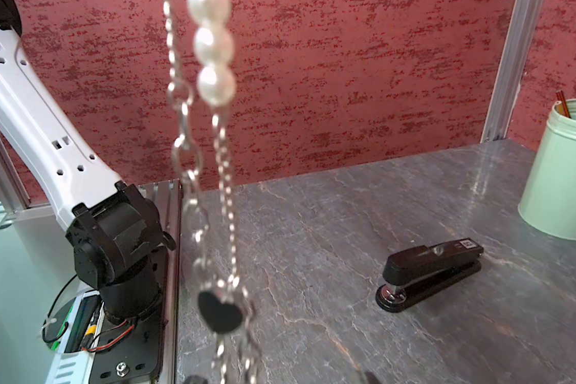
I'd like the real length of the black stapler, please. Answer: 142 mm
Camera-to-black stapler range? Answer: 393 mm
